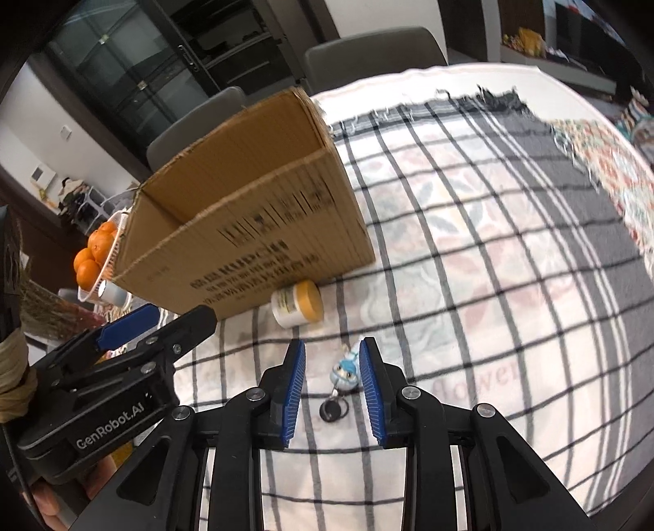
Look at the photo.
1. depth from camera for the surface at [189, 286]
Round it.
~0.21 m.
2. Estimate how far from the lens the surface at [362, 324] is. Round it.
~0.24 m.
3. For the surface at [327, 393] and the surface at [478, 183], whose distance to the camera is larger?
The surface at [478, 183].
4. Does the surface at [520, 193] appear closer to the camera than the surface at [292, 219] in this picture? Answer yes or no.
No.
5. what depth is the surface at [213, 382] at
Round it.
~0.27 m.
